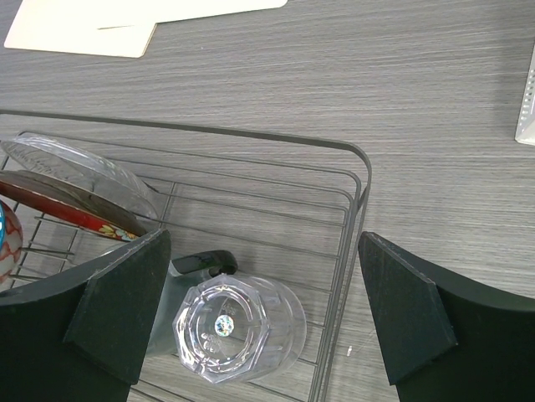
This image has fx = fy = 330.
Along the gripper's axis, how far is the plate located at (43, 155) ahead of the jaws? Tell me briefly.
Around 109 millimeters forward.
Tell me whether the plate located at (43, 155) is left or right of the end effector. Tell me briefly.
The answer is left.
